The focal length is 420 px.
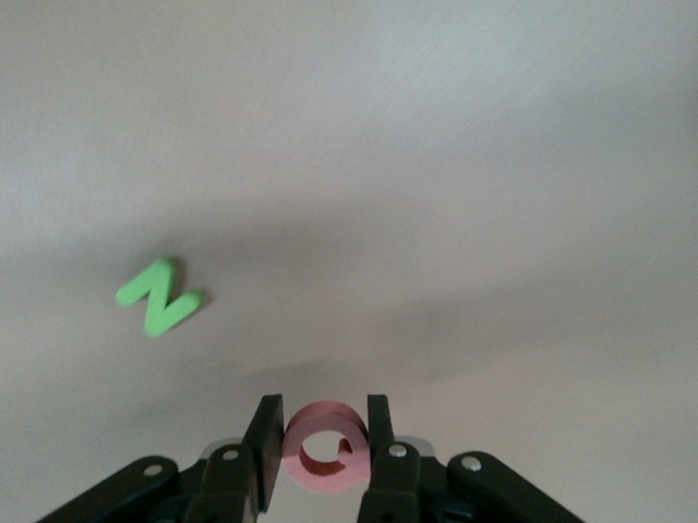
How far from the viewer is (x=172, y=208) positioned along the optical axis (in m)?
0.196

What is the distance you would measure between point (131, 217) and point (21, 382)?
0.108m

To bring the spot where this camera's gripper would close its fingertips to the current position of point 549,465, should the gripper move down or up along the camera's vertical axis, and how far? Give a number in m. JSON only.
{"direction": "down", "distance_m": 0.056}

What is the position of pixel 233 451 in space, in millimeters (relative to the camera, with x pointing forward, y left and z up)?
(116, 33, -52)

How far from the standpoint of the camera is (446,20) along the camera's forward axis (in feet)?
0.594

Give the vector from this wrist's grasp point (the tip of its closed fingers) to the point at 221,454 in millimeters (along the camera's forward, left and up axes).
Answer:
(-48, 25, 7)

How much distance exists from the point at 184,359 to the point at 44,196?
10.0 centimetres

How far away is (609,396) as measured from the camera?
23.0 cm

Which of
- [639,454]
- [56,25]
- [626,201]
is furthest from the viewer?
[639,454]

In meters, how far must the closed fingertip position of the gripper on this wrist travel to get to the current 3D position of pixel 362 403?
0.065

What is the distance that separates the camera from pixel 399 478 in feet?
0.337

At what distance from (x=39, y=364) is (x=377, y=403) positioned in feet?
0.592

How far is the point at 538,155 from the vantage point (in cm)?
19.7

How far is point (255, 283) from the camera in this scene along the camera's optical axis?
0.207m

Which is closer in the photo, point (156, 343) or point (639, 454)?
point (156, 343)

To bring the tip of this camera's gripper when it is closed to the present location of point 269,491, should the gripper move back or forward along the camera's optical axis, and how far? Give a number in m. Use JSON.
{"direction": "back", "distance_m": 0.032}

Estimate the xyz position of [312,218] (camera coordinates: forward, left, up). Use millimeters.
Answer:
(200, 18, 21)

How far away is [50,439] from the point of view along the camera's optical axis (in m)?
0.223

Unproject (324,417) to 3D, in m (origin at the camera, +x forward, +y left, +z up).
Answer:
(0.152, 0.010, -0.056)

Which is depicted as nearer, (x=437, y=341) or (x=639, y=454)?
(x=437, y=341)

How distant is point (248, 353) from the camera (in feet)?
0.707

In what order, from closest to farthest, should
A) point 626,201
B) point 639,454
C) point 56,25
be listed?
1. point 56,25
2. point 626,201
3. point 639,454

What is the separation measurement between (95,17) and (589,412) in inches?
12.14

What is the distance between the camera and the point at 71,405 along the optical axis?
0.219 m

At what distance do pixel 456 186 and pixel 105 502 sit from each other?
17.3 centimetres

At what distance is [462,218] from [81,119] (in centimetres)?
17.9
